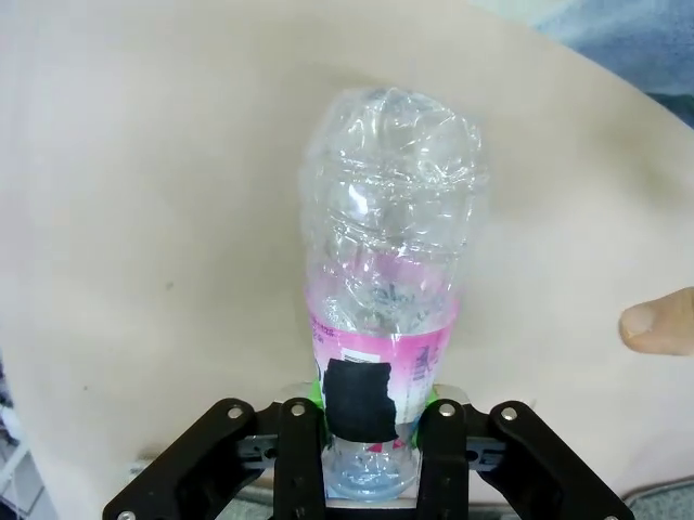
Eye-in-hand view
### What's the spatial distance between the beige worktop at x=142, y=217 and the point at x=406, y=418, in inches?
My estimate is 5.0 inches.

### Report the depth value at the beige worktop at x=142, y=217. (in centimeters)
About 14.8 centimeters from the camera.

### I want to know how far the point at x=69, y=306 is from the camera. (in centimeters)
I'd say 16.1 centimeters.

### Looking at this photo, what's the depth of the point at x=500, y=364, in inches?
Approximately 6.9 inches.

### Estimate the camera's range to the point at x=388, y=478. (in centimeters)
Estimated at 11.5 centimeters.

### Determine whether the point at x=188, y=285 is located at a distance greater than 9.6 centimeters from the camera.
yes

